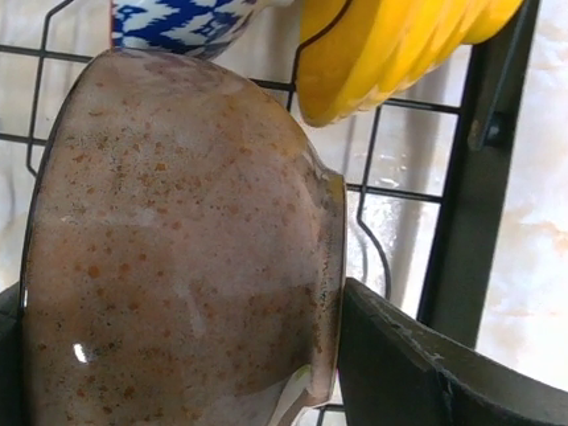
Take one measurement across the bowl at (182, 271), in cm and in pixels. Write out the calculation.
Actual span ≈ 6.9 cm
Edges: (25, 270), (339, 293)
Span in the image = √((339 − 25)² + (293 − 270)²) = 315 px
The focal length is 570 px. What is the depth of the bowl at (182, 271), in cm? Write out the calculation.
Depth = focal length × actual span ÷ span in the image = 570 × 6.9 ÷ 315 = 12.5 cm
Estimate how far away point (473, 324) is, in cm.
18.8
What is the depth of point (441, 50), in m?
0.161
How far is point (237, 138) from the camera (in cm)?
12.8
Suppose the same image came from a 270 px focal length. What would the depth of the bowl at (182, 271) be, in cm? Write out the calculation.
Depth = focal length × actual span ÷ span in the image = 270 × 6.9 ÷ 315 = 5.9 cm
